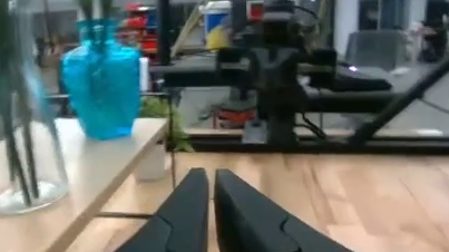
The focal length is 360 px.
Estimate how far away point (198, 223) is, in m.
0.07
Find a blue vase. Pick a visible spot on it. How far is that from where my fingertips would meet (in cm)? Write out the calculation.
Where the fingertips would meet: pixel (211, 184), depth ≈ 11.0 cm
Blue vase: pixel (99, 74), depth ≈ 37.8 cm
Forward = object depth - fingertip depth = 37.8 - 11.0 = 26.8 cm
Right of the fingertips ≈ -9.2 cm
Down from the fingertips ≈ -6.8 cm
Straight-line distance = √(forward² + right² + down²) = √(26.8² + (-9.2)² + (-6.8)²) = 29.1 cm
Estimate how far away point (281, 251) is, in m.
0.06
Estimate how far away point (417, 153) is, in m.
0.67
